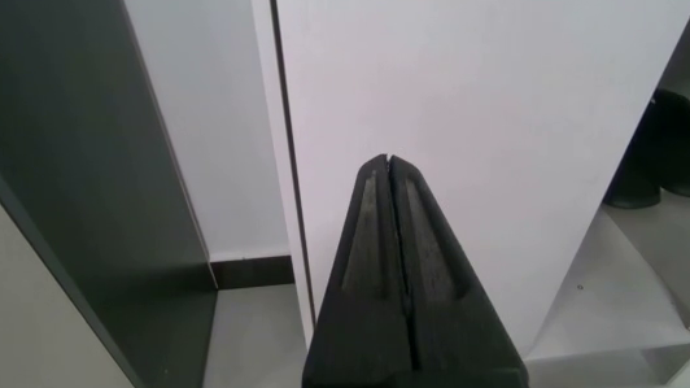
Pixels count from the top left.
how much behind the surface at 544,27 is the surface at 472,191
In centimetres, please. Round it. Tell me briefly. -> By about 8 cm.
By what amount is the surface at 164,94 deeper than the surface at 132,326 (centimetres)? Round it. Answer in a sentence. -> My estimate is 9 cm.
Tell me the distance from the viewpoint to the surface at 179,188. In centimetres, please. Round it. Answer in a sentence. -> The camera is 58 cm from the surface at 179,188.
